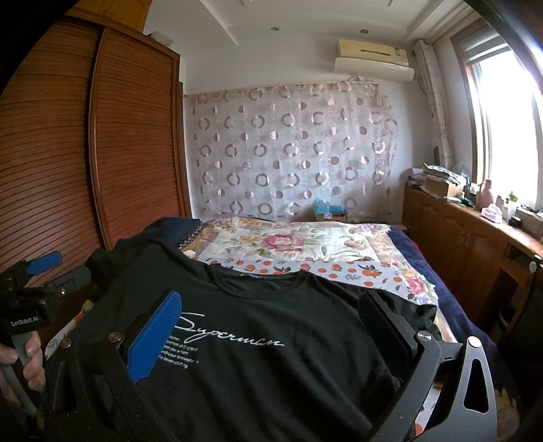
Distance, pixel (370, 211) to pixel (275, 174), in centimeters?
Somewhere around 103.0 cm.
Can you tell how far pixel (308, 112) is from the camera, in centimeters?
It's 178.5 cm away.
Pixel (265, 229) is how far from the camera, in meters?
Maybe 1.419 m.
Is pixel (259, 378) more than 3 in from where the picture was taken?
yes
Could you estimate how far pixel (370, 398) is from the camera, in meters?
Somewhere near 0.159 m.
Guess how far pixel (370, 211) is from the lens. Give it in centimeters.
The camera is 197.0 cm from pixel (370, 211).
